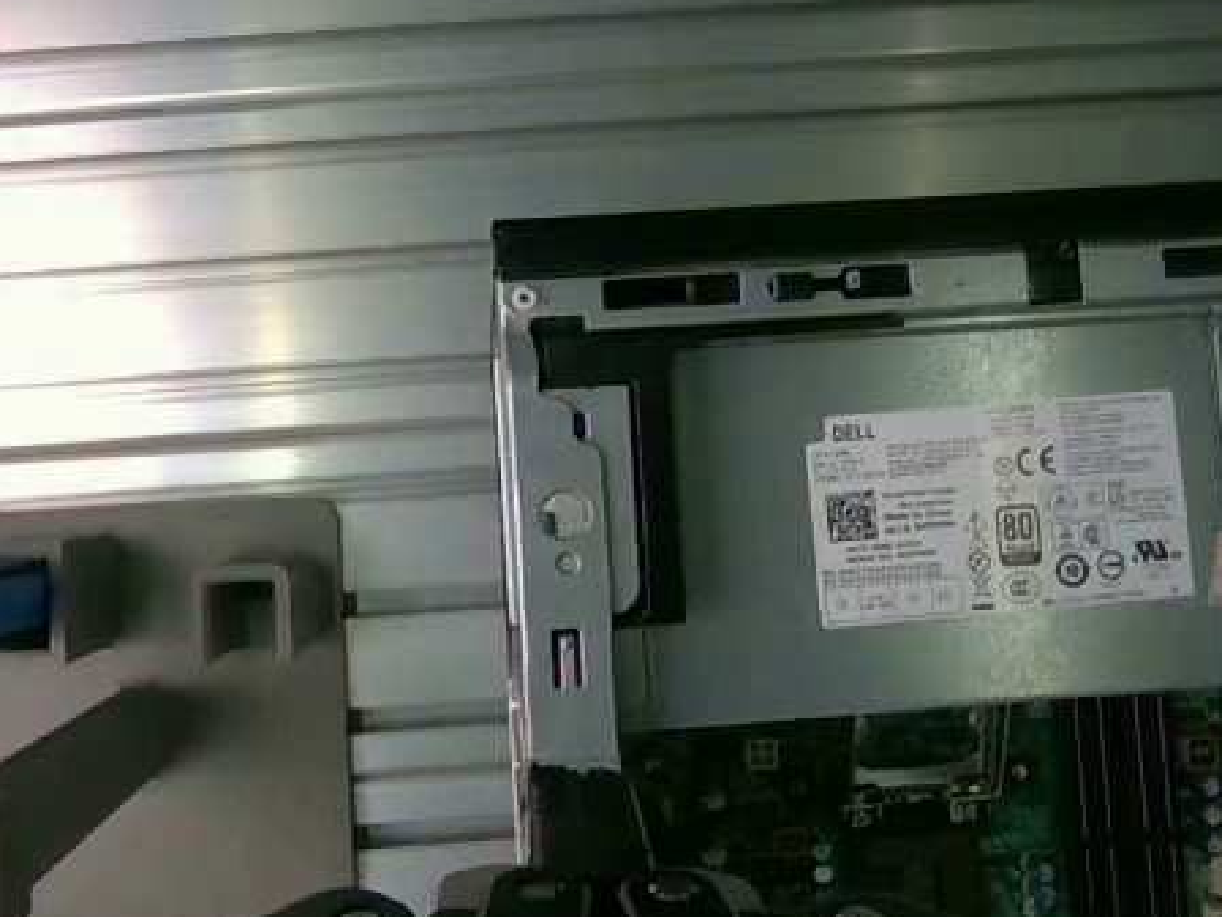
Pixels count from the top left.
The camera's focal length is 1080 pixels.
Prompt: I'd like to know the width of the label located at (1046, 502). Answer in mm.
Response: 41

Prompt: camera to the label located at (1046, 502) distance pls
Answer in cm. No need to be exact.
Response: 22

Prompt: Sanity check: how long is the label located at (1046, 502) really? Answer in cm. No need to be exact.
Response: 8

